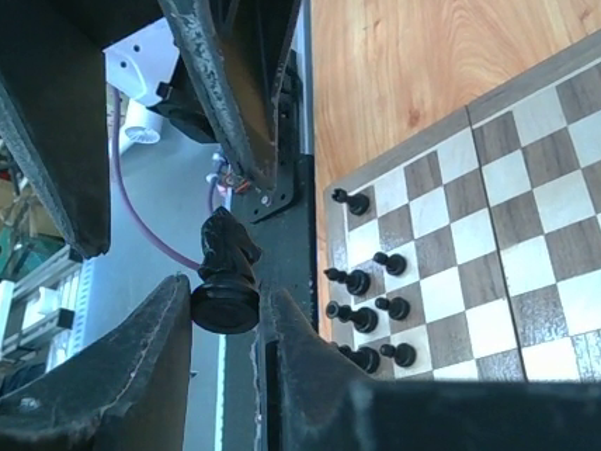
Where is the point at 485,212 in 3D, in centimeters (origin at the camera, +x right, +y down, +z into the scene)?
(11.7, -0.8, 39.7)

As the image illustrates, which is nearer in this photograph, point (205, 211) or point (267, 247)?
point (267, 247)

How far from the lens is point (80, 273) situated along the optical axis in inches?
36.67

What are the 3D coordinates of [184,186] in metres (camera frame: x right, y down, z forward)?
(-0.149, -0.050, 0.763)

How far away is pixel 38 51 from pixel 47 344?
0.881 metres

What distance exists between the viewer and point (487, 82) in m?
0.461

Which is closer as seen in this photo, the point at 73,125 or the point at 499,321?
the point at 73,125

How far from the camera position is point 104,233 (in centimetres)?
16.0

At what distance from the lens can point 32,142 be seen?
0.147m

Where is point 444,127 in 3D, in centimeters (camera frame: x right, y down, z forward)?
(10.3, -7.1, 44.3)

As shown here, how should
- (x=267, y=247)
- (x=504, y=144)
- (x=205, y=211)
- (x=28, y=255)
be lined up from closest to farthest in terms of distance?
(x=504, y=144)
(x=267, y=247)
(x=205, y=211)
(x=28, y=255)

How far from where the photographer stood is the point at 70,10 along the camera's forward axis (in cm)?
18.1

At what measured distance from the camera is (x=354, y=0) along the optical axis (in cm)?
62.2

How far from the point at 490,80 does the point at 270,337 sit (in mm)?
406

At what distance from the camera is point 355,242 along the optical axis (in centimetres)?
47.6

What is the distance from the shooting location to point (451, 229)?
0.411 metres

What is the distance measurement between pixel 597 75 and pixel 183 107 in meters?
0.329

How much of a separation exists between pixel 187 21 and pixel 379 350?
316 mm

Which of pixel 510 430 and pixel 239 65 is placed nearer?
pixel 510 430

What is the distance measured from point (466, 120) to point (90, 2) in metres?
0.308

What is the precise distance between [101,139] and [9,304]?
1.054 metres

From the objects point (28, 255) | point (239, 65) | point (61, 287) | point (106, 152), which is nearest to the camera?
point (239, 65)

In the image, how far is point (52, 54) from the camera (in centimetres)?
16.8
